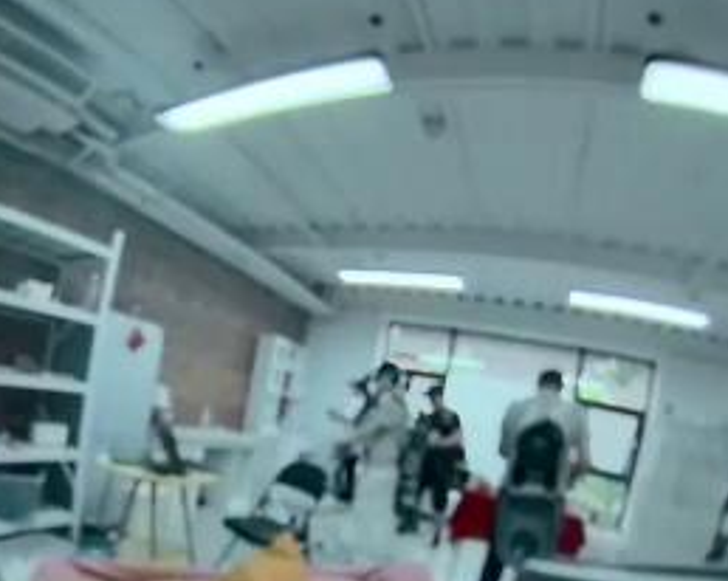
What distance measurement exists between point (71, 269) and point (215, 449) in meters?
1.985

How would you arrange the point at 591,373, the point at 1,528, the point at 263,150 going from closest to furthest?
the point at 1,528, the point at 263,150, the point at 591,373

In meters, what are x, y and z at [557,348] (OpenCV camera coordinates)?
(2.142, 0.532, 4.671)

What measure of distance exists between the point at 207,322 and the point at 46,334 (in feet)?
5.737

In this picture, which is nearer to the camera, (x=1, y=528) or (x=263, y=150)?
(x=1, y=528)

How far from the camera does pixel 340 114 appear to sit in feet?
9.011

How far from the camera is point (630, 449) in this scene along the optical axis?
4.006 meters

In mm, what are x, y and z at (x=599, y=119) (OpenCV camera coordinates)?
(1234, -975, 2308)

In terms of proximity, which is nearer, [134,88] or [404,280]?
[134,88]

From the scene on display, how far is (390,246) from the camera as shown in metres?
4.037

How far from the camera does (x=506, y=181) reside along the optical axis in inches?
122.21

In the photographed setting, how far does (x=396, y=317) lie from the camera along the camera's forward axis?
5.240 metres

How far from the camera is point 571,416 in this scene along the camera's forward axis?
2169mm

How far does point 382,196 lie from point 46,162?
2.482m

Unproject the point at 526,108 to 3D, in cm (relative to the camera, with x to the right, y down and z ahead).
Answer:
(85.9, -101.2, 239.6)

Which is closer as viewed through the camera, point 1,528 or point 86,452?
point 1,528

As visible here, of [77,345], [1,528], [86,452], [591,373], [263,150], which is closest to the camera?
[1,528]

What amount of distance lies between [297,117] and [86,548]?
9.638ft

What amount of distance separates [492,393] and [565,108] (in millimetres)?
3193

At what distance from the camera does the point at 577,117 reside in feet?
7.669

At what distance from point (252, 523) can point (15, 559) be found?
123.5 centimetres

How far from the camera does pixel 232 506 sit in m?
3.459

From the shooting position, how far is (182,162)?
11.236 ft
